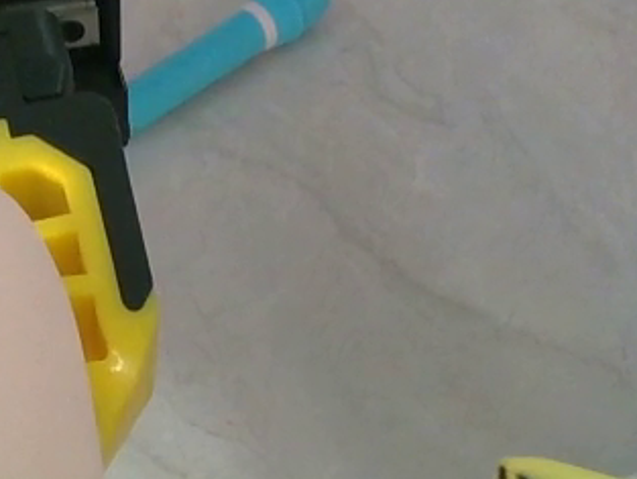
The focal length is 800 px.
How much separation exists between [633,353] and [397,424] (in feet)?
0.466

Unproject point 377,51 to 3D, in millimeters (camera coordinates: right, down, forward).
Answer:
(44, -143, 614)

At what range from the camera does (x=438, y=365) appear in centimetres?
45.1

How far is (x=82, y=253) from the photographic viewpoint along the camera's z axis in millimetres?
128

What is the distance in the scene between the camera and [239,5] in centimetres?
63.7

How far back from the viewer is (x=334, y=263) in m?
0.486

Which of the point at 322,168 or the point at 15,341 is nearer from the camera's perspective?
the point at 15,341

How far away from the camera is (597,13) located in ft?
2.187

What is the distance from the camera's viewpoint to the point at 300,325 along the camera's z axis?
0.457m

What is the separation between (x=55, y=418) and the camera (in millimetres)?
86

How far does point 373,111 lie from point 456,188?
86 millimetres

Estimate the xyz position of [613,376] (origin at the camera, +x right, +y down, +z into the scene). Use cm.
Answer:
(15.6, 7.3, 45.8)

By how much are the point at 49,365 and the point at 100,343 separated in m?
0.041

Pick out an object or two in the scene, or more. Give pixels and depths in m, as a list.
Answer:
- hinged lid [5,422]: 0.079 m

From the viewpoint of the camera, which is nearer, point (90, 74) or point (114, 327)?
point (114, 327)

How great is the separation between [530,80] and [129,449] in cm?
39.3

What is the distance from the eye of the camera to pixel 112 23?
0.157 metres

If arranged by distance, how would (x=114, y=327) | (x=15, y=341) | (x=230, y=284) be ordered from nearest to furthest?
1. (x=15, y=341)
2. (x=114, y=327)
3. (x=230, y=284)
